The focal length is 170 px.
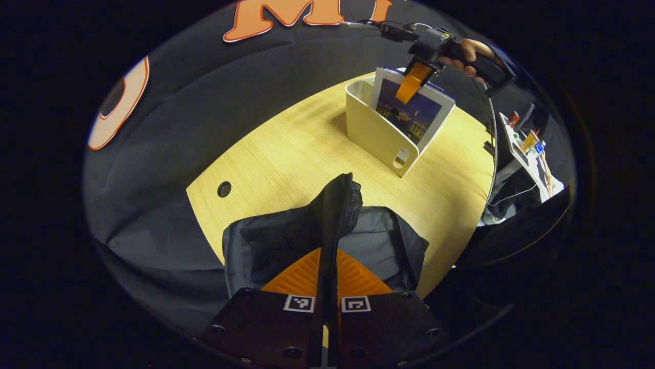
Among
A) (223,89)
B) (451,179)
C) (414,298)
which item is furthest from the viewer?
(451,179)

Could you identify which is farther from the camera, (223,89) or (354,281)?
(223,89)

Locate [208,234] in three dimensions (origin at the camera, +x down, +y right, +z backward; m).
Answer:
(0.144, -0.316, -0.338)

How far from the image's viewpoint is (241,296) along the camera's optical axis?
0.058 meters

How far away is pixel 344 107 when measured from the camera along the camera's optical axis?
488 millimetres

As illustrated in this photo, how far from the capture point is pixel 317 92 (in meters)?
0.515

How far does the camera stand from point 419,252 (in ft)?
0.943

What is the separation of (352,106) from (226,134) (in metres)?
0.366

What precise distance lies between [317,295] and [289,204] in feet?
1.022

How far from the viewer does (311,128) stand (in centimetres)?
46.2

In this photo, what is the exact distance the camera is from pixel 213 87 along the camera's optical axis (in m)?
0.253

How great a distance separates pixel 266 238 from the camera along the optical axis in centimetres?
29.7

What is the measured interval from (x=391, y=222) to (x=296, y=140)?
35.1 centimetres

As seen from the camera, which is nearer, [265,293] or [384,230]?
[265,293]

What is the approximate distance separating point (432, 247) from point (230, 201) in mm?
535

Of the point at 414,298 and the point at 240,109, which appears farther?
the point at 240,109

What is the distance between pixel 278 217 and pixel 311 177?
0.147 m

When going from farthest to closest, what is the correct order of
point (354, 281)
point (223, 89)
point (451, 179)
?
point (451, 179) > point (223, 89) > point (354, 281)

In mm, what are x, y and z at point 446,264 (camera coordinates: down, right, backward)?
(231, 316, -295)

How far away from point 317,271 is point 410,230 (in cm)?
27.9

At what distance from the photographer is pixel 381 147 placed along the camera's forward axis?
36.1cm

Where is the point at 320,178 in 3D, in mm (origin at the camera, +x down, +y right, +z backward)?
(-23, -16, -403)

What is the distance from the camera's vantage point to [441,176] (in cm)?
39.2
